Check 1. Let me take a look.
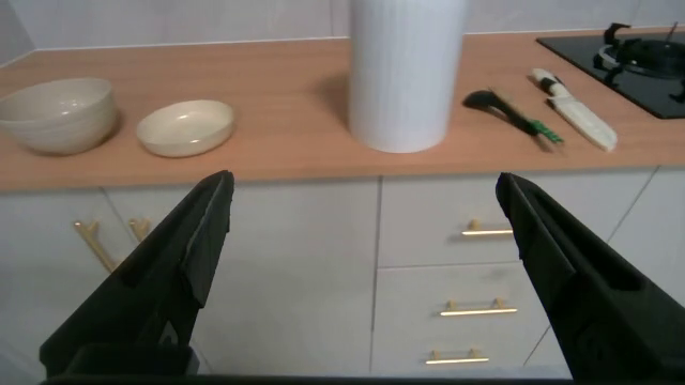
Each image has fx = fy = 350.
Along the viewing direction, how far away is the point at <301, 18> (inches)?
34.2
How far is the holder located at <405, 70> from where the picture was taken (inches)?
15.4
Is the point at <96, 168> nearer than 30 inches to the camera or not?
Yes.
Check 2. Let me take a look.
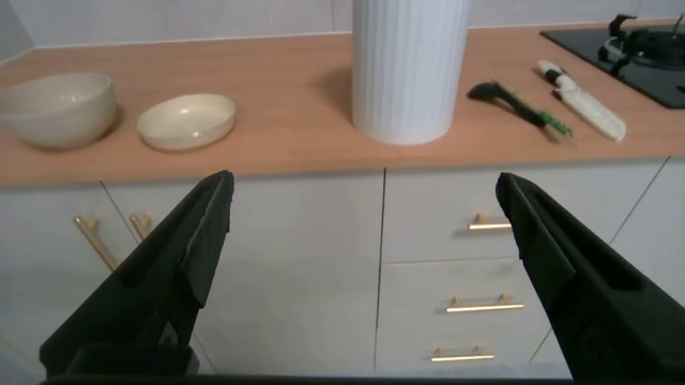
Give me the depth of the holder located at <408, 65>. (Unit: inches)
15.3
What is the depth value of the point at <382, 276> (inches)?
24.8
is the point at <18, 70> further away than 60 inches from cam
No.
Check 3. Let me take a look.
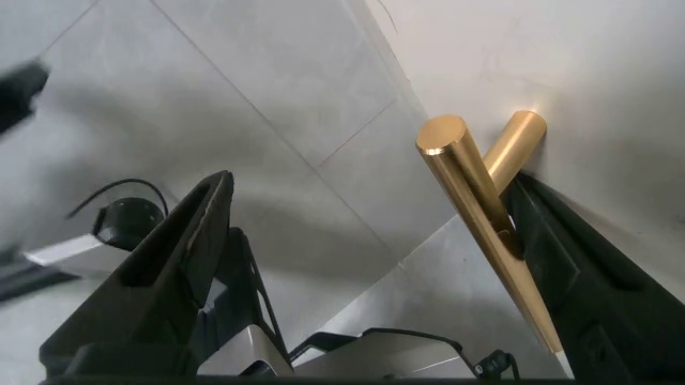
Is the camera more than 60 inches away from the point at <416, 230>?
No.
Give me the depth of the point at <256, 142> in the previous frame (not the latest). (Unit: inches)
18.3
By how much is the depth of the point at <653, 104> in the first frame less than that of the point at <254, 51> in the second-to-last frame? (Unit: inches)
7.9
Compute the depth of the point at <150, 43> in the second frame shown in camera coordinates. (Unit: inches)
33.2
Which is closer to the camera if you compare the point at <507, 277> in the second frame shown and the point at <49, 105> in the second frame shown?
point at <49, 105> in the second frame shown
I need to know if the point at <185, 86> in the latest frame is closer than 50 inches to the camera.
Yes.
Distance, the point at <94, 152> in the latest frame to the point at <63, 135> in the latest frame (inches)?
1.7
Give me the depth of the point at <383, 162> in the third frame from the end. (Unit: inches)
17.7
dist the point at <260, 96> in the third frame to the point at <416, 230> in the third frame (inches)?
19.7
